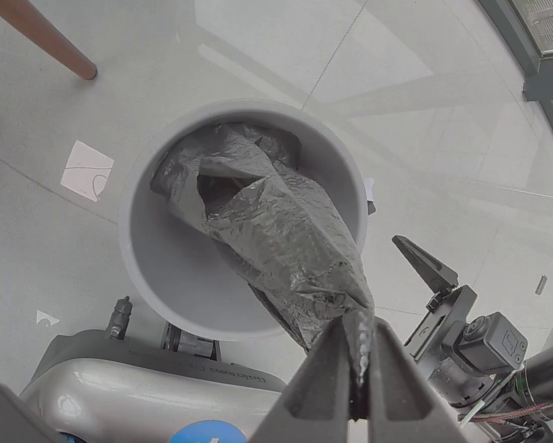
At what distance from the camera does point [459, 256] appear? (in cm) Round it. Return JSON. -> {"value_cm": 66}
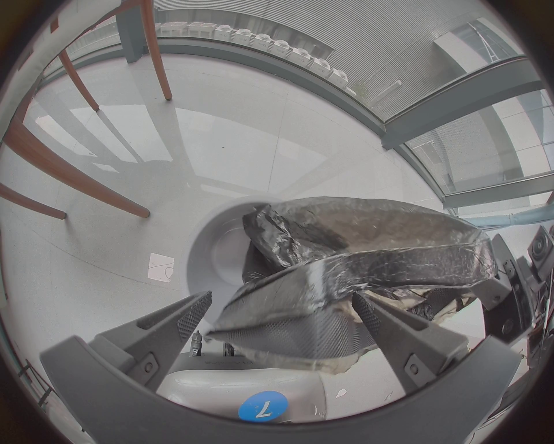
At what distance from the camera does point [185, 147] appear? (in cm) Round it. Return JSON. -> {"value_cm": 39}
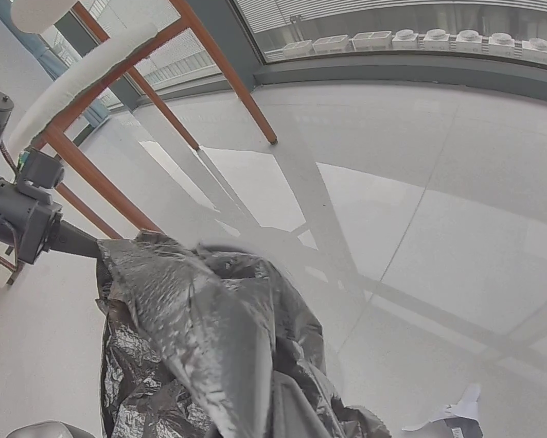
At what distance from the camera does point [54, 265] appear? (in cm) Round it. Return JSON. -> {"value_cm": 102}
